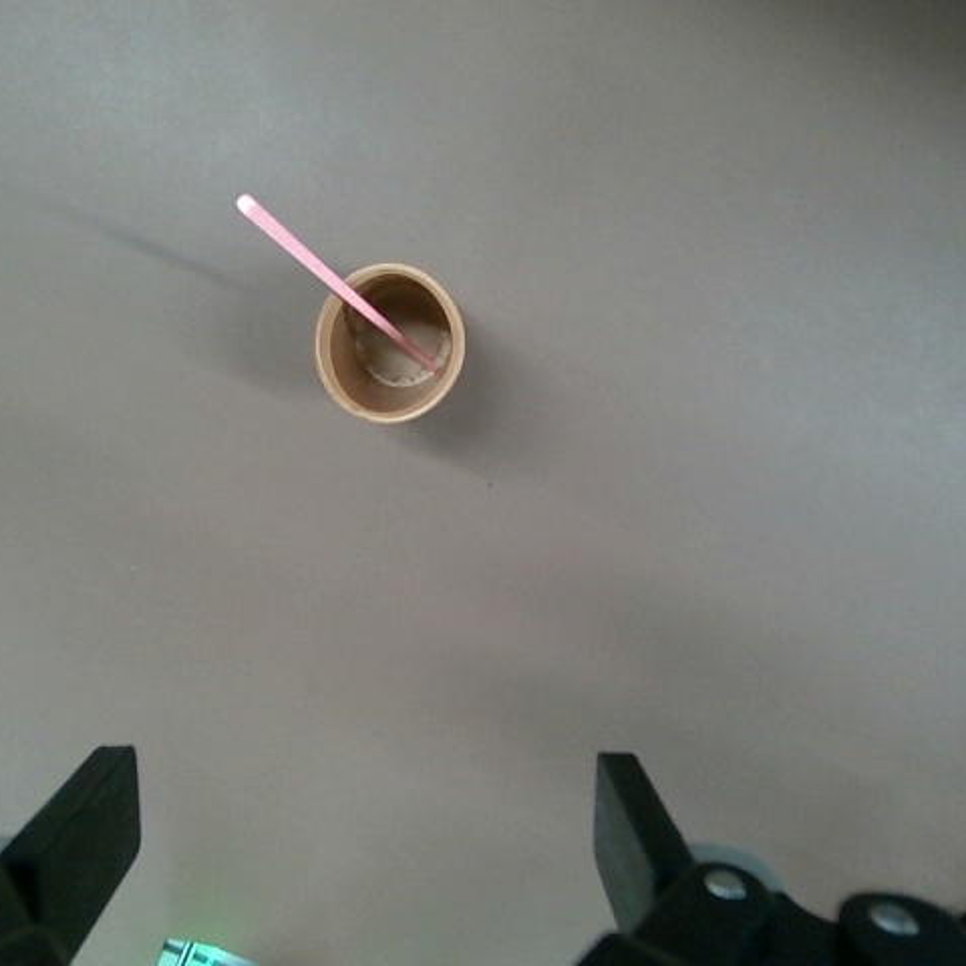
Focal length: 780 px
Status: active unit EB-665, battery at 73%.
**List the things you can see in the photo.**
A tan cup with a thin pink stick in it, two black gripper fingers and part of a glowing green device on a grey surface.

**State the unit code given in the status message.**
The unit code is EB-665.

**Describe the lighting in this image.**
The lighting is soft and uneven, with blurry shadows and a dim upper right corner.

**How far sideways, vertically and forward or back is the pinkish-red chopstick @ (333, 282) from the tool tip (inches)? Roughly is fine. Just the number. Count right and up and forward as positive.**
[-1, +5, +10]

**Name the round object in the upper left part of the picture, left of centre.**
A tan cup

